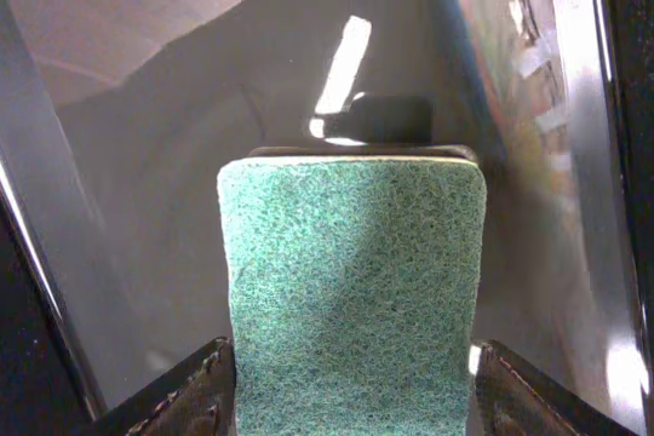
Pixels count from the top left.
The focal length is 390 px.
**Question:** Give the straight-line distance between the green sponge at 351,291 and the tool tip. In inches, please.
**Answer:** 0.9 in

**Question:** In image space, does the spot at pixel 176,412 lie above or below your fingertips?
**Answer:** below

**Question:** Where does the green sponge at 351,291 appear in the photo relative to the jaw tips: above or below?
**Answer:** above

